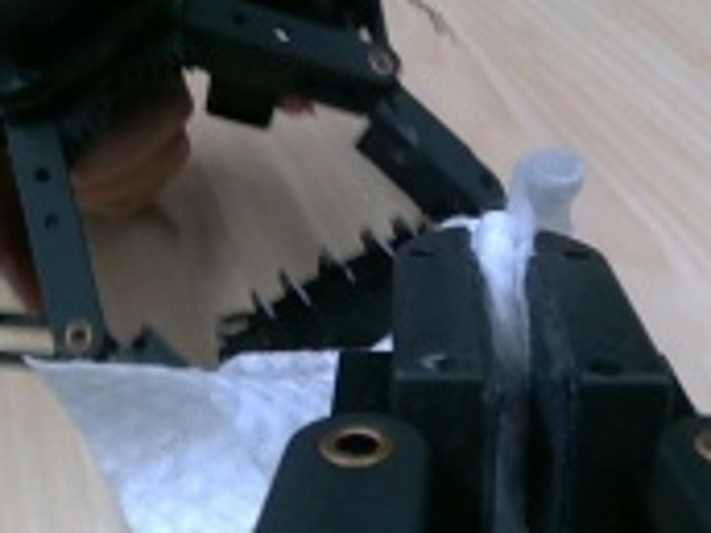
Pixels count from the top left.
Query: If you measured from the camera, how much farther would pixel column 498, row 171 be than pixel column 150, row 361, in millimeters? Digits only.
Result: 90
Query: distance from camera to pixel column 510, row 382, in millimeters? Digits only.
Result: 90
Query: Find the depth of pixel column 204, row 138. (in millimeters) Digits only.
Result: 303
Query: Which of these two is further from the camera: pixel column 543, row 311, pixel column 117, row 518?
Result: pixel column 117, row 518
